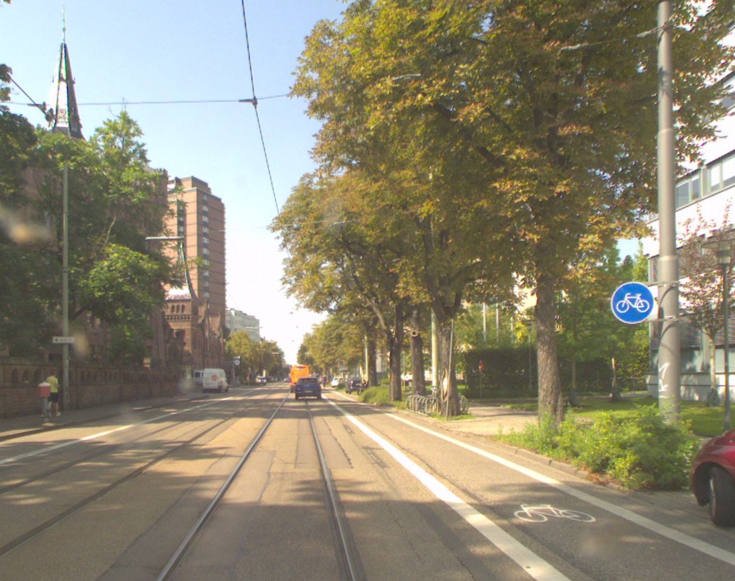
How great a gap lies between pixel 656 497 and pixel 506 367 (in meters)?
28.7

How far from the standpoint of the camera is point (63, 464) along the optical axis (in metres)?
9.75

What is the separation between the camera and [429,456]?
444 inches

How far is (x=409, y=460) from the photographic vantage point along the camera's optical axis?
10.7 m

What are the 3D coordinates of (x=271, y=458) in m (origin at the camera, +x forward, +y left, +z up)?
(10.68, 1.81, -3.05)

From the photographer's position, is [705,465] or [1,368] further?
[1,368]

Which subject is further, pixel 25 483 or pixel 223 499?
pixel 25 483

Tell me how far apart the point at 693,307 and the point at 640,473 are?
16.7 meters

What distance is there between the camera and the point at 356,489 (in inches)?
306

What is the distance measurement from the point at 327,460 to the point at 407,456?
1.53m

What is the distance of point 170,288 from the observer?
37295mm

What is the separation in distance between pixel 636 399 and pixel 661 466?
2282 centimetres

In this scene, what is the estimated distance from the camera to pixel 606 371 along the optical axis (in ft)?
121

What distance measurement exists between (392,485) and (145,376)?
35182 mm

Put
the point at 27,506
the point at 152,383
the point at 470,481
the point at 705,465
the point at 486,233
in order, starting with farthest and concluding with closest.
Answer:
1. the point at 152,383
2. the point at 486,233
3. the point at 470,481
4. the point at 705,465
5. the point at 27,506

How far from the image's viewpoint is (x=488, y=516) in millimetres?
6548

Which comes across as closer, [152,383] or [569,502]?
[569,502]

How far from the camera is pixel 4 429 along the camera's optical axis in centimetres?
1627

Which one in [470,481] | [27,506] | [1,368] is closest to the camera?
[27,506]

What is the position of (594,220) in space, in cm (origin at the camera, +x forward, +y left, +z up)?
(1111, -373, 109)

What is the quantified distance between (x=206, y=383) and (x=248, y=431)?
47.7 meters

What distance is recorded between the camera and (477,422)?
64.0 ft

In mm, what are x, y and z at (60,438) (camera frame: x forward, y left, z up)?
(14797, 8247, -3849)
